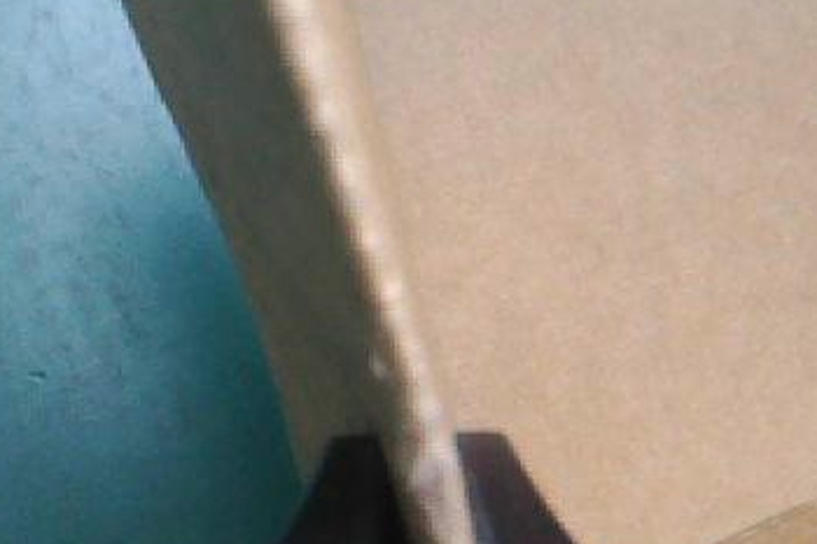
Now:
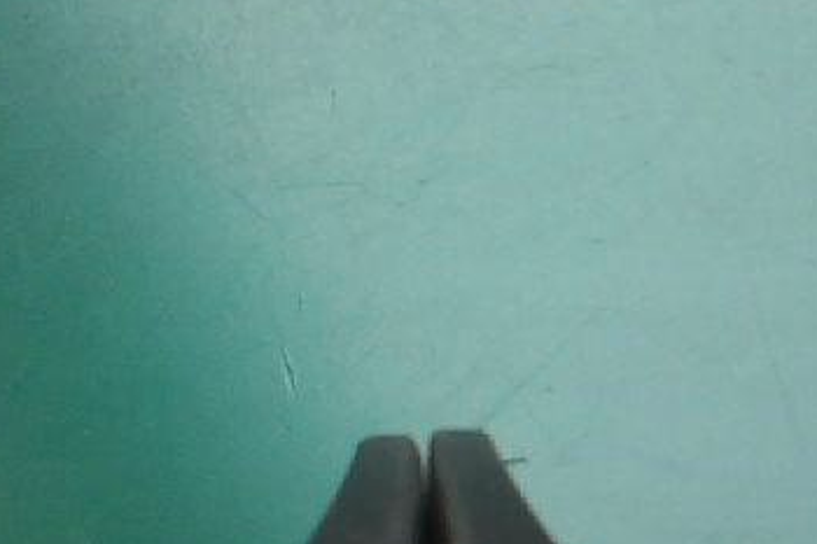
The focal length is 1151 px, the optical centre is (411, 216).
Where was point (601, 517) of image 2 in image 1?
out of view
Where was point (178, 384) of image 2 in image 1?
out of view
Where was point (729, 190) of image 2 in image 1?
out of view
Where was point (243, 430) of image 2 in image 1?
out of view
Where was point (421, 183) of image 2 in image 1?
out of view
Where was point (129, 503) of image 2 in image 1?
out of view
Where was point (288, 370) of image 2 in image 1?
out of view
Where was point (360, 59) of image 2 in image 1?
out of view
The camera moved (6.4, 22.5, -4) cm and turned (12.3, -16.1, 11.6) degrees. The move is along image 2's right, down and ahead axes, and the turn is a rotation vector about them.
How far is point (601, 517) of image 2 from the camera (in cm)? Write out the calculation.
Match in image 1: out of view, so can't triangulate
Depth ≈ 22.9 cm
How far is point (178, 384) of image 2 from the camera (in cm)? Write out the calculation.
Match in image 1: out of view, so can't triangulate
Depth ≈ 25.1 cm
